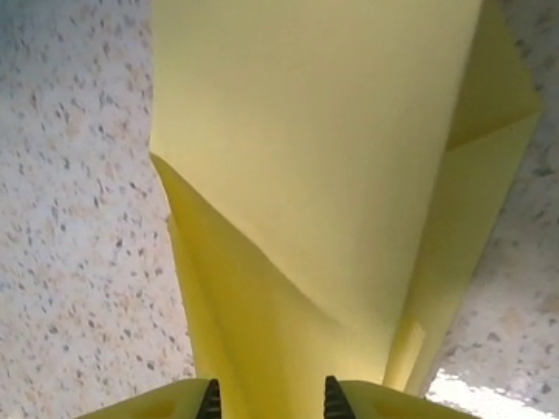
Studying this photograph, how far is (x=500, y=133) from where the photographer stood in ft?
0.392

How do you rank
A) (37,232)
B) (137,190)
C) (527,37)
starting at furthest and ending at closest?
(37,232), (137,190), (527,37)

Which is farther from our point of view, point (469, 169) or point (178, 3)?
point (178, 3)

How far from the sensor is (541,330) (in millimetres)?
123

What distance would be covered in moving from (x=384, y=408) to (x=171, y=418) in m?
0.028

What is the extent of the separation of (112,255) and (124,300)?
0.014 metres

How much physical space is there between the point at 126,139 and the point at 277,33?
0.235ft

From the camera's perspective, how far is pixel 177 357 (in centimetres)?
17.9

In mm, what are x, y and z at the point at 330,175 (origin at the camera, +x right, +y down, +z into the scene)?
(10, -7, 120)

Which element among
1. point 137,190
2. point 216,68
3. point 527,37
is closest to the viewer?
point 527,37

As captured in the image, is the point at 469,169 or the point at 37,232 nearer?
the point at 469,169

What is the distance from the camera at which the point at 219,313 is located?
15.5 cm

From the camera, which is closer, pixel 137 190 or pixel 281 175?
pixel 281 175

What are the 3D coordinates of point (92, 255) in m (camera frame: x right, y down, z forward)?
(-0.060, 0.015, 0.192)

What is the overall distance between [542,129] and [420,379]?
60mm

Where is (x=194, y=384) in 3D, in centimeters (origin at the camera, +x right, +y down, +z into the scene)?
(-1.2, 2.5, 8.7)

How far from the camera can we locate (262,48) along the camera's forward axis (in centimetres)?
12.8

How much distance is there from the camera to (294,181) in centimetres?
12.8

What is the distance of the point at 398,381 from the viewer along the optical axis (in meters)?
0.128

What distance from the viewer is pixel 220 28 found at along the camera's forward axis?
139mm

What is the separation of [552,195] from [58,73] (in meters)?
0.147

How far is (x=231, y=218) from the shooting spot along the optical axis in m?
0.151

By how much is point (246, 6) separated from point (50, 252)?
0.118 m
